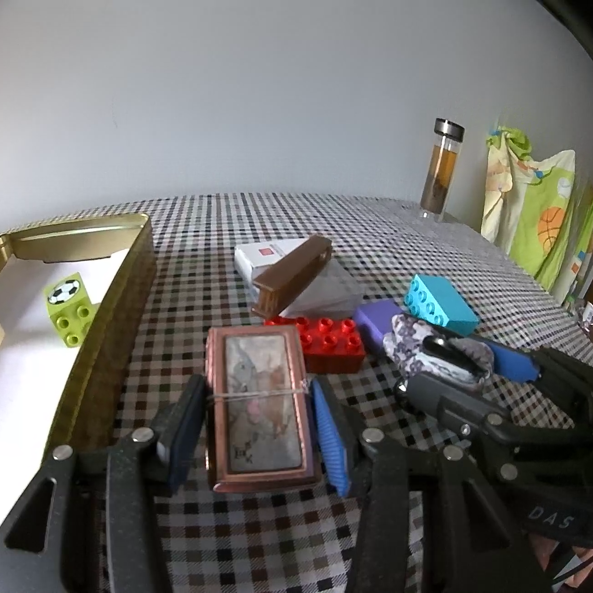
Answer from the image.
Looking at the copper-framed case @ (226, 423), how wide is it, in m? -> About 0.039 metres.
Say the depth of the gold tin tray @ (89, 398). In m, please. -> 0.105 metres or so.
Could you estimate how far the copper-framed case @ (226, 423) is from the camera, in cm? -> The camera is 10.0 centimetres from the copper-framed case @ (226, 423).
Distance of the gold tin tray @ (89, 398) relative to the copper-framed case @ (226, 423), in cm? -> Straight line: 6.4 centimetres.
